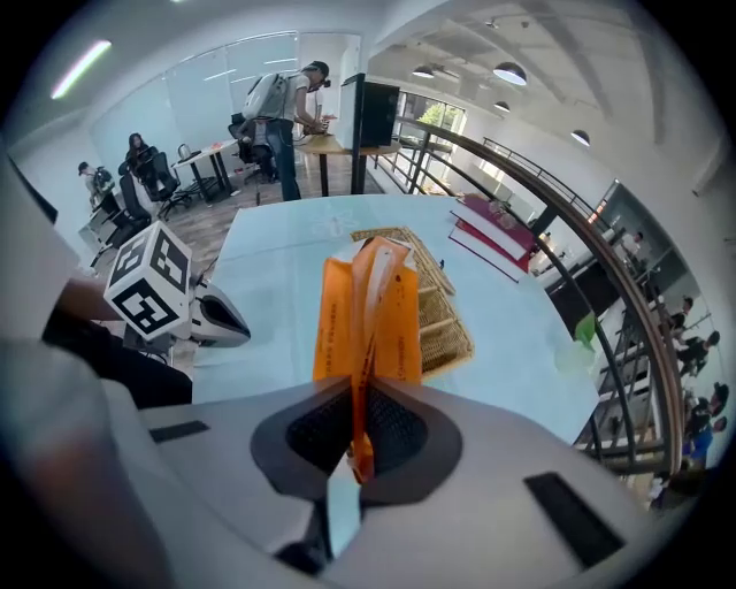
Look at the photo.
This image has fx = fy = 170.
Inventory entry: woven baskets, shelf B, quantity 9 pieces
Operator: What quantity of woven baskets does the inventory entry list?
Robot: 9 pieces
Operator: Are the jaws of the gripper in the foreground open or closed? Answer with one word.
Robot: Closed
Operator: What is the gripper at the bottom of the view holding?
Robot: A shiny packet
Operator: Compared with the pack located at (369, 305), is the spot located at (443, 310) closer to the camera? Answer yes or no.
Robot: no
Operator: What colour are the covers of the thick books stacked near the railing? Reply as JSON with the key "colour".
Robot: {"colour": "dark red"}
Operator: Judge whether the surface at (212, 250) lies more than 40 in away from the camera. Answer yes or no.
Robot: yes
